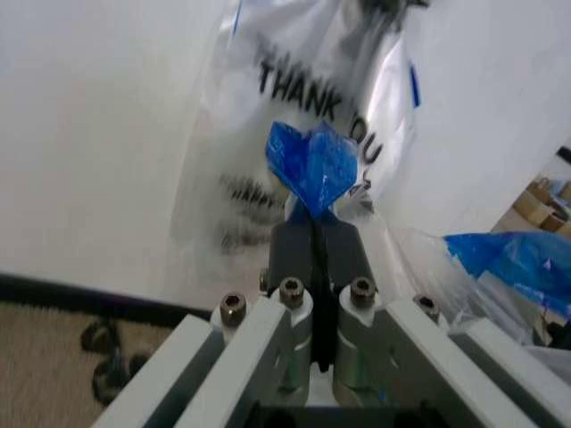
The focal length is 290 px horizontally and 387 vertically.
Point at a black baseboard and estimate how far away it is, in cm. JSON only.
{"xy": [19, 290], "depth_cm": 47.5}
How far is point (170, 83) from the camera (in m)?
0.38
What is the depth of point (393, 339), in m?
0.07
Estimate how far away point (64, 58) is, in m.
0.34
